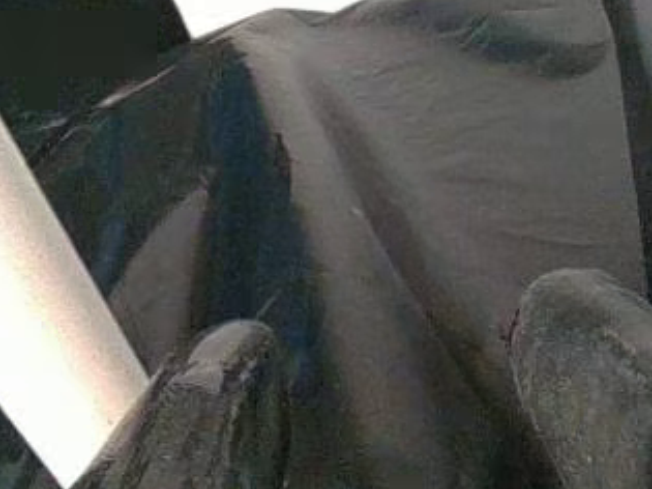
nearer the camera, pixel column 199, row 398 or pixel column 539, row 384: pixel column 199, row 398
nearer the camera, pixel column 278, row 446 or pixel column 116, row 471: pixel column 116, row 471
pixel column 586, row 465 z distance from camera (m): 0.086
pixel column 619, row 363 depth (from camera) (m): 0.078
